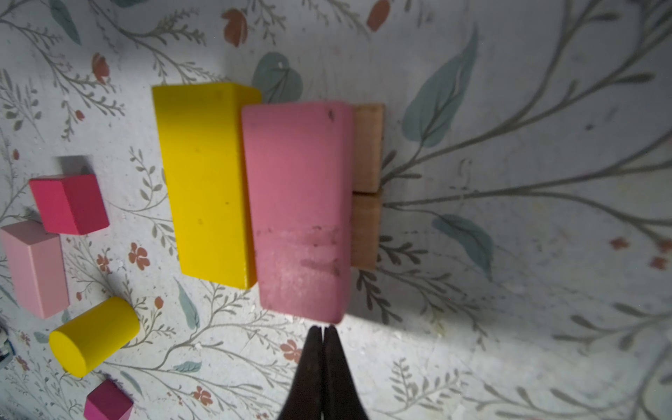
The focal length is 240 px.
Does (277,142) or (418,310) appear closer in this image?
(277,142)

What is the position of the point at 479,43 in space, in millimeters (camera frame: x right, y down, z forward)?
(45, -43, 67)

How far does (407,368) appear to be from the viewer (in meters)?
0.102

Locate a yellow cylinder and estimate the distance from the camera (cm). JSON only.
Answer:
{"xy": [93, 336], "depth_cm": 13.5}

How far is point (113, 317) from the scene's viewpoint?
0.146 meters

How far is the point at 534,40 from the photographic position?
0.064 metres

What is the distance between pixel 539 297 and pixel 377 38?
0.097 m

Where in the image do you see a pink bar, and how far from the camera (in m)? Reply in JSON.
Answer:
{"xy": [302, 203], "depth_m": 0.065}

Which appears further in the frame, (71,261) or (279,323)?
(71,261)

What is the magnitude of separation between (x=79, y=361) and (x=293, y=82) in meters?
0.182

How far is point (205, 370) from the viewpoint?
0.148 metres

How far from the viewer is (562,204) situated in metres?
0.071

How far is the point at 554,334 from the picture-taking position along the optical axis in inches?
3.18

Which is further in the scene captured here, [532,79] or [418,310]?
[418,310]

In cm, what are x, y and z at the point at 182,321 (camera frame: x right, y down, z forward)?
(-8.6, 6.6, 14.3)

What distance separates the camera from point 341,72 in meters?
0.081

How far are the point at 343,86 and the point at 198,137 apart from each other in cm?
4.9

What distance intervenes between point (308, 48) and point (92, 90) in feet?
0.381

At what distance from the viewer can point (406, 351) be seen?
10.0 cm
